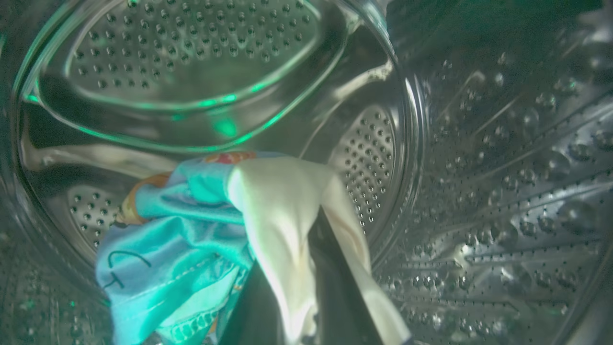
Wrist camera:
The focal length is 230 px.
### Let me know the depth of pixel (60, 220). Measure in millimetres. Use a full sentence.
From the lens, pixel (60, 220) is about 255 millimetres away.

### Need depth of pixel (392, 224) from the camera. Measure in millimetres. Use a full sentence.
Along the camera's viewing axis, pixel (392, 224) is 365 millimetres out.

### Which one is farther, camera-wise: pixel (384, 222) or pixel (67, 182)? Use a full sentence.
In terms of distance to the camera, between pixel (384, 222) and pixel (67, 182) the larger belongs to pixel (384, 222).

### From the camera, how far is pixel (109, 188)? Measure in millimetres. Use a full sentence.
Pixel (109, 188) is at a depth of 281 millimetres.

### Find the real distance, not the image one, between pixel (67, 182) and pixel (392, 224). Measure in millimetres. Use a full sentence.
The vector from pixel (67, 182) to pixel (392, 224) has a length of 430 millimetres.

